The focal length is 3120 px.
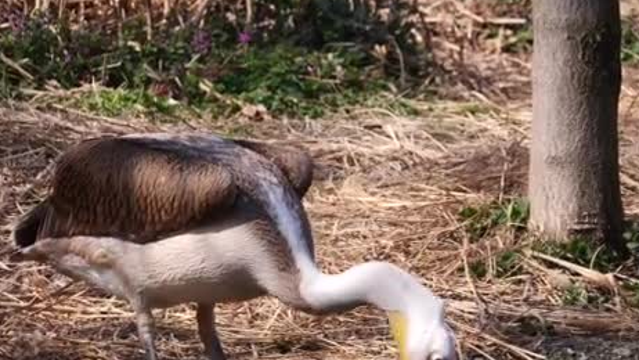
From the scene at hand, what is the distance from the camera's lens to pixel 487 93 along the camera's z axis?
17.3 metres

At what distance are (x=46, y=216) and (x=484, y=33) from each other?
996 cm

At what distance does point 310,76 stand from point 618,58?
5.02 m

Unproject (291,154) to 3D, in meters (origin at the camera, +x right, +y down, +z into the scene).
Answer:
(-0.09, -0.08, 9.66)

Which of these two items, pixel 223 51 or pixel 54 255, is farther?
pixel 223 51

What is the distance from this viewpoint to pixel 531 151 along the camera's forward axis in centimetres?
1216

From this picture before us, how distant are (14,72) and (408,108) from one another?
2.06 m

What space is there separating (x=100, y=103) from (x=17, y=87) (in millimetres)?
616

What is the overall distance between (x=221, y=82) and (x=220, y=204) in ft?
25.4

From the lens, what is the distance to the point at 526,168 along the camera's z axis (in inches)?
543

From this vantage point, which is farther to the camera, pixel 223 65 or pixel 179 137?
pixel 223 65

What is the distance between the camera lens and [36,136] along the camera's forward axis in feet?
46.7

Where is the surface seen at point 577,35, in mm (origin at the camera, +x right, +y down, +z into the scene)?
(966, -541, 11692)

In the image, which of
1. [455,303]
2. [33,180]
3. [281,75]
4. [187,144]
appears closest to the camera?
[187,144]

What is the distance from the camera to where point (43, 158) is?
1379 cm

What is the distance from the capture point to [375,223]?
12.9m

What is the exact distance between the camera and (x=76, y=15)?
17845 millimetres

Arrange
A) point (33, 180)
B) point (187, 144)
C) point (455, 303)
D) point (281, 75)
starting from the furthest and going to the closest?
point (281, 75)
point (33, 180)
point (455, 303)
point (187, 144)

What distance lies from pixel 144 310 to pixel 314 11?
29.8 feet

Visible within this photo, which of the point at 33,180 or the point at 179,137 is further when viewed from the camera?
the point at 33,180

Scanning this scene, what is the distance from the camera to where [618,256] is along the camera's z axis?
473 inches

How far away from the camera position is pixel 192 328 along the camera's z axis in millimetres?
10953

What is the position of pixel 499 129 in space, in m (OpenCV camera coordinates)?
(0.91, -0.25, 15.70)
